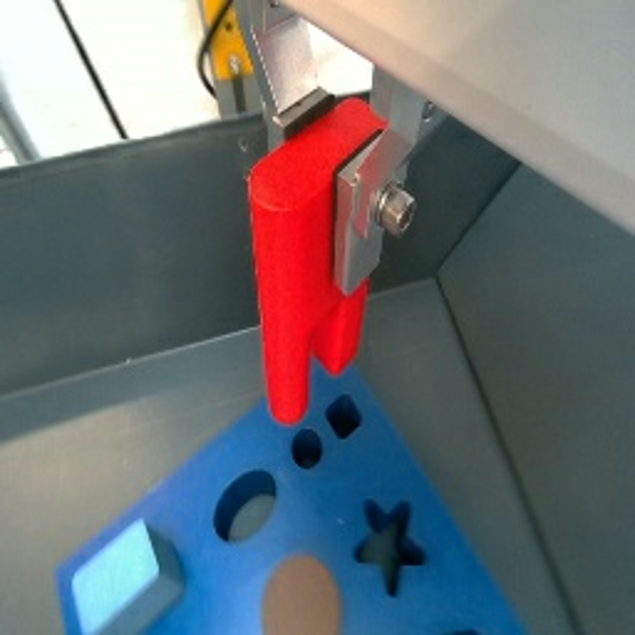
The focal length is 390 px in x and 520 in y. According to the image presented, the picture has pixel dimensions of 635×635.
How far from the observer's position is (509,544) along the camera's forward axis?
0.294 metres

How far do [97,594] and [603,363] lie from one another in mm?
341

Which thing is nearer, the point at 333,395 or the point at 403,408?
the point at 333,395

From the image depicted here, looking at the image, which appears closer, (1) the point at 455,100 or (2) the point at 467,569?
(1) the point at 455,100

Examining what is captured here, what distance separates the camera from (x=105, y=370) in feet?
1.201

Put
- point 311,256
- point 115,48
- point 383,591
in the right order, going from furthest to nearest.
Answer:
1. point 115,48
2. point 383,591
3. point 311,256

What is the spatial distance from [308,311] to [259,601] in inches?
6.67

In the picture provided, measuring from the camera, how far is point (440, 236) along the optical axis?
376 mm

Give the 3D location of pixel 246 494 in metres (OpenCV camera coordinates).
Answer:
(-0.049, 0.102, 0.296)

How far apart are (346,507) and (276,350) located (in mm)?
146

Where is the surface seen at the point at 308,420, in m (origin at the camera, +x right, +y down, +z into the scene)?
(-0.001, 0.057, 0.287)

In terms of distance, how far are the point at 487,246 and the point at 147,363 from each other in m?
0.331

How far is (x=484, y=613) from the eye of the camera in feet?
0.762

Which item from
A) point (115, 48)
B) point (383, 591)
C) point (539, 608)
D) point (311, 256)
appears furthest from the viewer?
point (115, 48)

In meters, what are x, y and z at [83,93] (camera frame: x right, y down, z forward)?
(-0.188, -0.139, 0.318)

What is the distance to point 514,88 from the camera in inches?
2.53

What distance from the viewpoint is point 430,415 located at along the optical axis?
1.113ft

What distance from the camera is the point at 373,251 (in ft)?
0.455

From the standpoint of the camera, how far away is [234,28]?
29.6cm

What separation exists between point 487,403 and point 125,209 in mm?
327

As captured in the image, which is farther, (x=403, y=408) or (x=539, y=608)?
(x=403, y=408)

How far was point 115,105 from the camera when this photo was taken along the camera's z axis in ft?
1.089

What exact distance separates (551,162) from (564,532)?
0.961 feet
